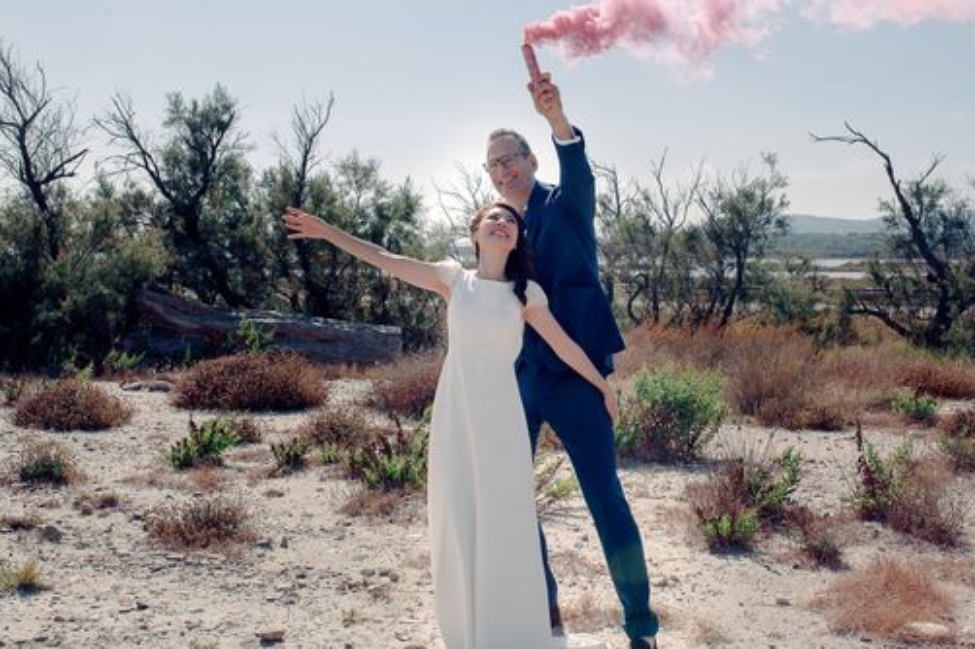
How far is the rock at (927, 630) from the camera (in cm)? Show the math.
Endpoints: (900, 632), (954, 633)
Actual size ≈ 24.4 cm
Apparent size = √((954 - 900)² + (633 - 632)²) = 54 px
Focal length ≈ 1010 px
Distance from the camera = focal length · actual size / apparent size = 1010 · 24.4 / 54 = 456.4 cm
